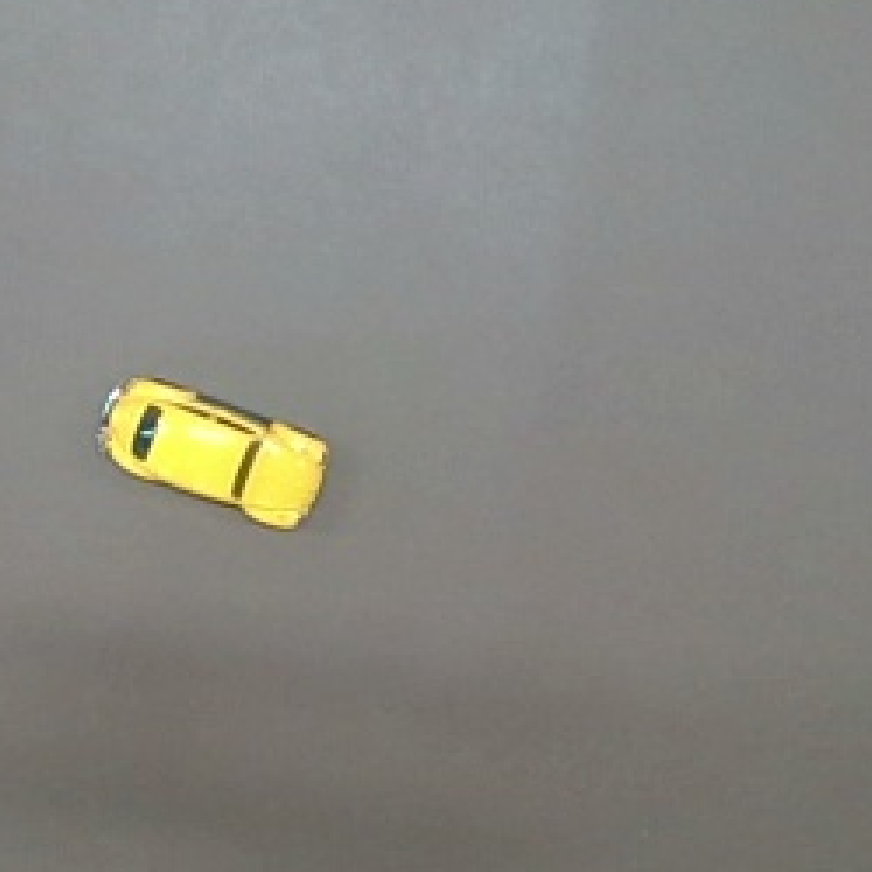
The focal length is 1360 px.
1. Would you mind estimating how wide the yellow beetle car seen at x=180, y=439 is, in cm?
Just about 4.3 centimetres.
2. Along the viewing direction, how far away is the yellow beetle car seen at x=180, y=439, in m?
It's about 0.635 metres away.
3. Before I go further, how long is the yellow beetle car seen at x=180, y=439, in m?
0.106 metres or so.
